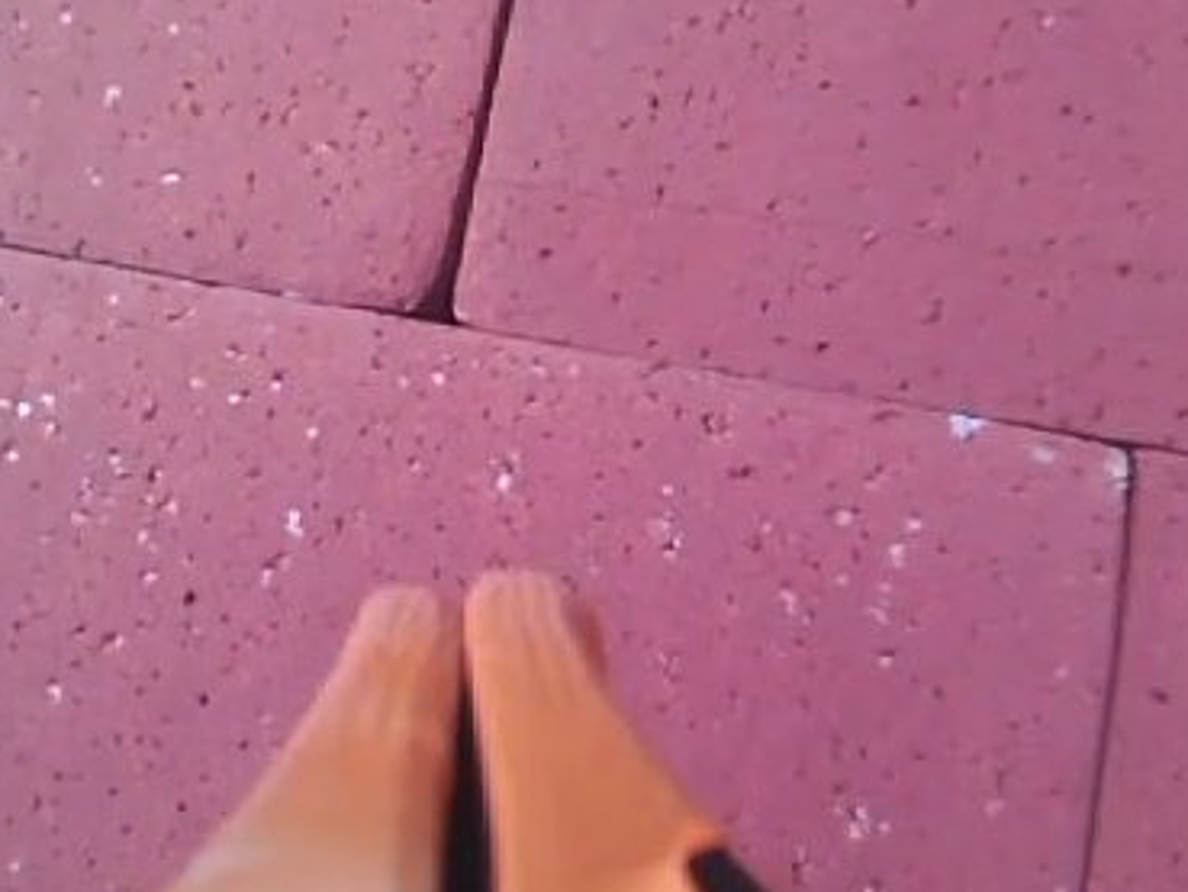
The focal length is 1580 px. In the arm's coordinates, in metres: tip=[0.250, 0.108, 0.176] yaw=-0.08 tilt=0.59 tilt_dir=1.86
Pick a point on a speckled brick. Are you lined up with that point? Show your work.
Speckled brick: at (101, 607)
Spot straight below the gripper: (663, 642)
Offset right in the picture ≈ -0.096 m
Offset up in the picture ≈ 0.004 m
Picture right, in the arm's axes = (cos(yaw), sin(yaw)) = (cos(-0.08), sin(-0.08)) = (0.997, -0.080)
Picture up, in the arm's axes = (-sin(yaw), cos(yaw)) = (0.080, 0.997)
Move = offset right · picture right + offset up · picture up = -0.096 · (0.997, -0.080) + 0.004 · (0.080, 0.997) = (-0.095, 0.012) m
Goal = tip + move = (0.250, 0.108) + (-0.095, 0.012) = (0.155, 0.120) m
Length of the move = √((-0.095)² + 0.012²) = 0.096 m
Lined up (within 0.02 m)? 0.096 ≥ 0.02, so no
